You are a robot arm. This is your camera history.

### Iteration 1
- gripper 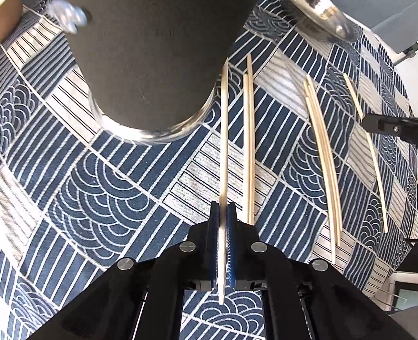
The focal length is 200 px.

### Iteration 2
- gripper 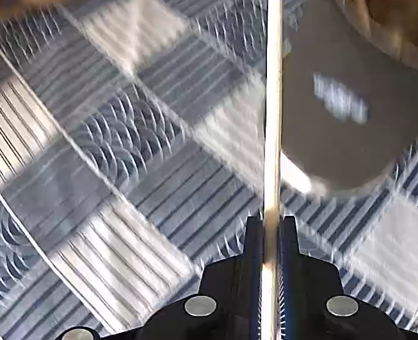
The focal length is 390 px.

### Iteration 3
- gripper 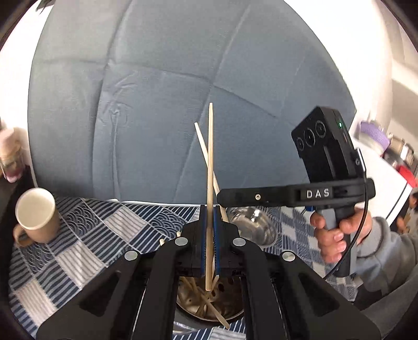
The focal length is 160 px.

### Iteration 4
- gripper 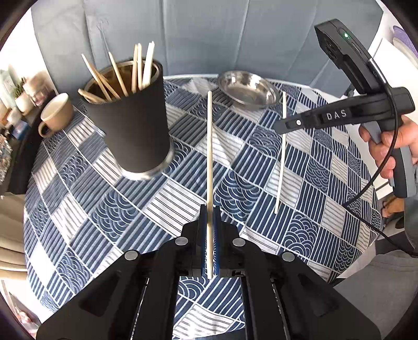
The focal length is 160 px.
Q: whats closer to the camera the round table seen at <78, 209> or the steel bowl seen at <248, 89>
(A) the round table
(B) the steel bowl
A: (A) the round table
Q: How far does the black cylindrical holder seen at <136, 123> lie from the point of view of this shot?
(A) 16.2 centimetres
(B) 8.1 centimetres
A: (A) 16.2 centimetres
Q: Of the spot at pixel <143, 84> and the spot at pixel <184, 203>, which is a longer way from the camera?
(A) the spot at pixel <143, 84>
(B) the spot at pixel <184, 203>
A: (B) the spot at pixel <184, 203>
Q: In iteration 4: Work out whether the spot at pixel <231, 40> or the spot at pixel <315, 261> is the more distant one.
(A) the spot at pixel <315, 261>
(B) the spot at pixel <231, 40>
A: (B) the spot at pixel <231, 40>
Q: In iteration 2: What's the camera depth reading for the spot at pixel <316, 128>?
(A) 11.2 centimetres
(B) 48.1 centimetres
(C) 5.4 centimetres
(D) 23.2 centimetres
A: (D) 23.2 centimetres
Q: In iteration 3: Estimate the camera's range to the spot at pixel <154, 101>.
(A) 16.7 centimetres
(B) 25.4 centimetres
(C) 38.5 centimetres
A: (B) 25.4 centimetres
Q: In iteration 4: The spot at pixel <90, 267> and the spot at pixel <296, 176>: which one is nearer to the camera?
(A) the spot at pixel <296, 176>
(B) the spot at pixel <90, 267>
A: (B) the spot at pixel <90, 267>
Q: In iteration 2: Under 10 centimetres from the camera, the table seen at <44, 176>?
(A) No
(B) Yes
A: (A) No
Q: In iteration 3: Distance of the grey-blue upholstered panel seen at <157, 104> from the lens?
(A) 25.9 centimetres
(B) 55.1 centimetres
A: (A) 25.9 centimetres
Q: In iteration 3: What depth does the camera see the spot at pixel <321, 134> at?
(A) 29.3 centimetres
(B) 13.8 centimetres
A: (B) 13.8 centimetres
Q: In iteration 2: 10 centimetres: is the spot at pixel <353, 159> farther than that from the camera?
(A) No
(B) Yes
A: (B) Yes
